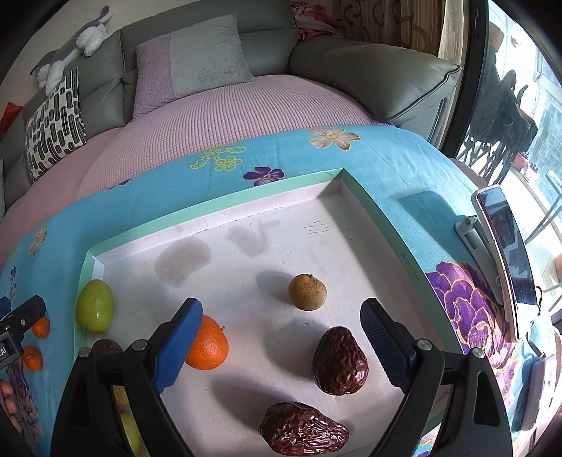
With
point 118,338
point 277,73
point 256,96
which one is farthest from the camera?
point 277,73

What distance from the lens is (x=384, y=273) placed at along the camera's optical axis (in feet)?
0.536

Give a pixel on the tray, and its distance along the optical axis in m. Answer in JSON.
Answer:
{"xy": [372, 207], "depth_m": 0.176}

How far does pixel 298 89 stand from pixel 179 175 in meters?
0.375

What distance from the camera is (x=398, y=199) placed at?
0.210 m

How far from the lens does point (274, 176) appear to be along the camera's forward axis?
244 millimetres

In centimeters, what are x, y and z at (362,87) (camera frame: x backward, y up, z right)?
(-38.1, 36.0, 19.2)

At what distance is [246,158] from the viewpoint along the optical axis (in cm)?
27.2

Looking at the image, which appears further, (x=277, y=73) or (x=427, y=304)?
(x=277, y=73)

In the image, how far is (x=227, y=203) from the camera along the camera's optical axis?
191mm

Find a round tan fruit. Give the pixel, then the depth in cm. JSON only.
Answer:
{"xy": [308, 293], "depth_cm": 13.7}

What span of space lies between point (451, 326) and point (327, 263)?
0.373 feet

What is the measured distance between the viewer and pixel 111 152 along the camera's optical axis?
0.375 meters

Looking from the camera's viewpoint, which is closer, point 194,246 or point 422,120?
point 194,246

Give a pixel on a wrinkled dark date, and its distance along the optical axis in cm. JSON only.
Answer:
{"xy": [339, 366], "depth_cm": 10.3}

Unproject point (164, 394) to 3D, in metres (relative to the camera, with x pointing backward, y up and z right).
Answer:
(-0.116, -0.116, -0.088)

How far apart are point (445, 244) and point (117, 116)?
42.93 inches

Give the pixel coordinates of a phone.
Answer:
(505, 257)

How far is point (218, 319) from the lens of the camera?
0.501 ft

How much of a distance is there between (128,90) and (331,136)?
87.2 cm

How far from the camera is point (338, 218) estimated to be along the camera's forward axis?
20.0 centimetres

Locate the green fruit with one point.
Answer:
(95, 305)
